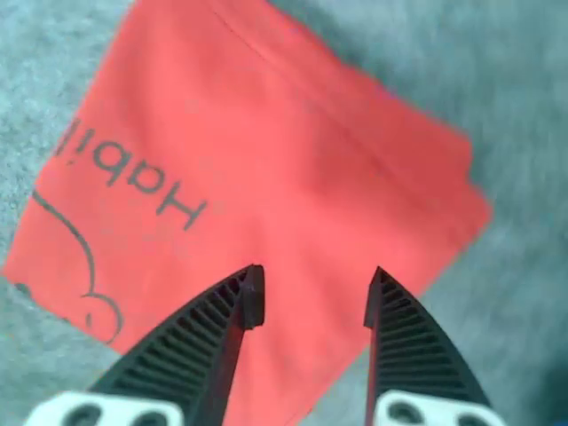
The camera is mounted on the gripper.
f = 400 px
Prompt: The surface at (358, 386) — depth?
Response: Roughly 198 millimetres.

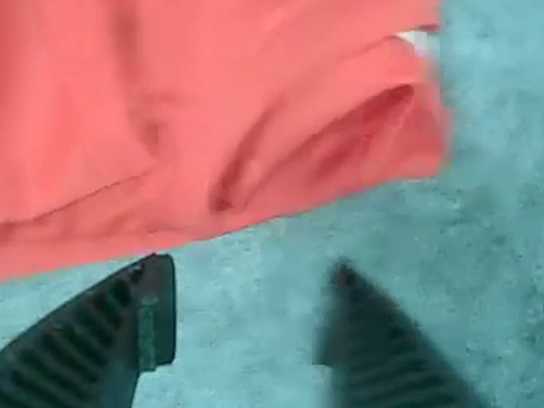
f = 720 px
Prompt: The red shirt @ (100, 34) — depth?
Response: Roughly 206 millimetres.

